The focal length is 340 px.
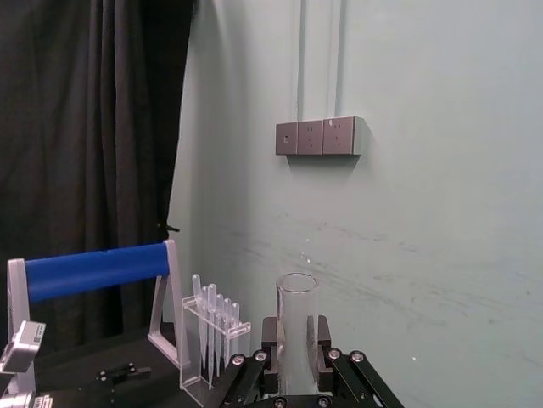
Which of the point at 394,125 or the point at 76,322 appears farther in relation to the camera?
the point at 76,322

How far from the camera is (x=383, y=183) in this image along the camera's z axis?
2.459ft

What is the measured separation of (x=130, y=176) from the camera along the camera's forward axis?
96.6cm

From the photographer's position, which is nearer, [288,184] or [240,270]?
[288,184]

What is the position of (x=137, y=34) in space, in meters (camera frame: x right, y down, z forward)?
(-0.419, -0.531, 1.006)

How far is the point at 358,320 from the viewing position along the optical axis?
0.815 metres

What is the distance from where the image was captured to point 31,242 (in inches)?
43.63

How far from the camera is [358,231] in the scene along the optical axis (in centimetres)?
80.5

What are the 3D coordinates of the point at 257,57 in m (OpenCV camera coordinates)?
(-0.055, -0.484, 1.061)

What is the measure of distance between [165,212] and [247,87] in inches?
21.74

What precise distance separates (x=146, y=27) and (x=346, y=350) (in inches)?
46.15

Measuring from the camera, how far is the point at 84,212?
1.094 meters

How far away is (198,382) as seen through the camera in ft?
2.252

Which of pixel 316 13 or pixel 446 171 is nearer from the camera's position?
pixel 446 171

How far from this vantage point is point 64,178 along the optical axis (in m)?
1.092

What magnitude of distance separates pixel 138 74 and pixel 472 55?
2.900 ft

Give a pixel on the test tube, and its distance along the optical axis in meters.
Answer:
[297, 326], 0.144 meters

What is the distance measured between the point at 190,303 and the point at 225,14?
1.031 metres
